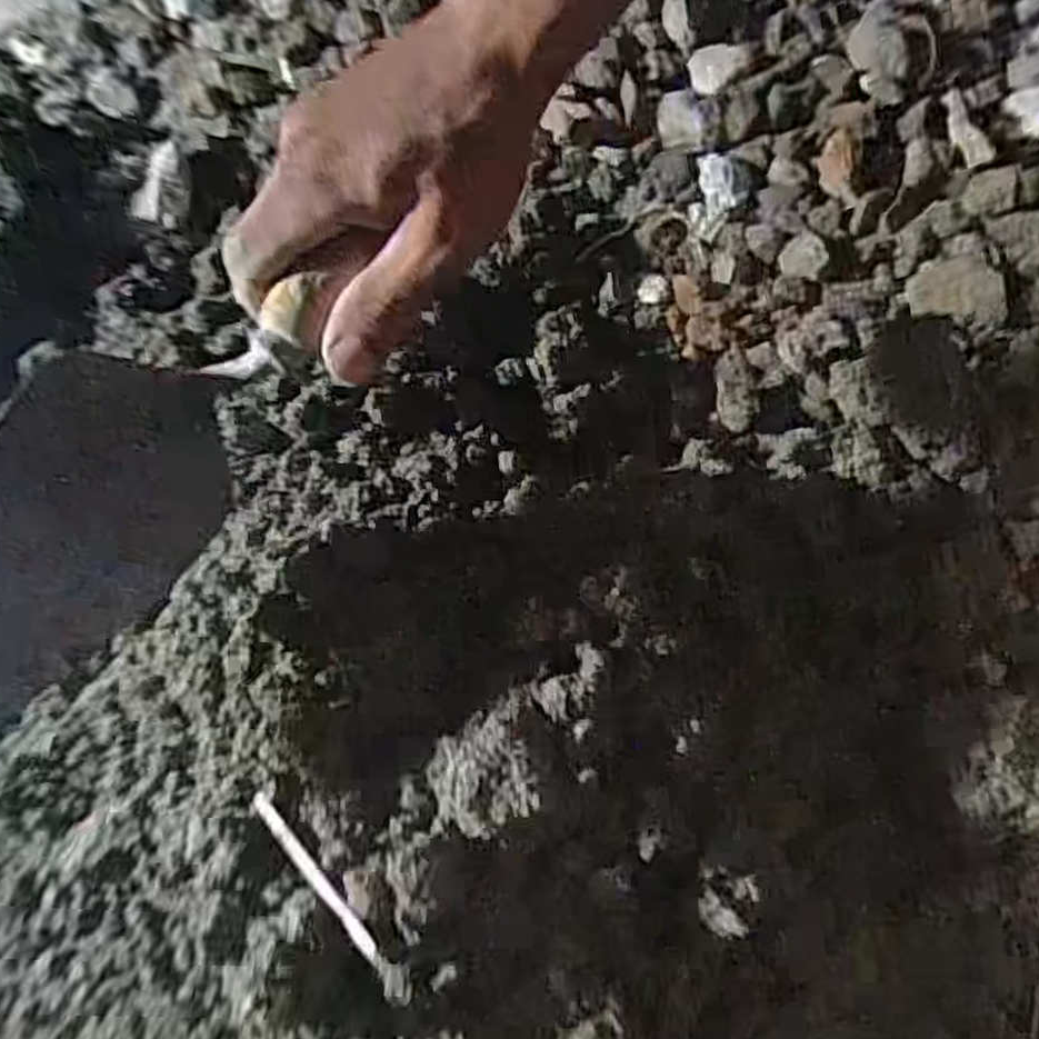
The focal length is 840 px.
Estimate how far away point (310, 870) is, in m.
0.31
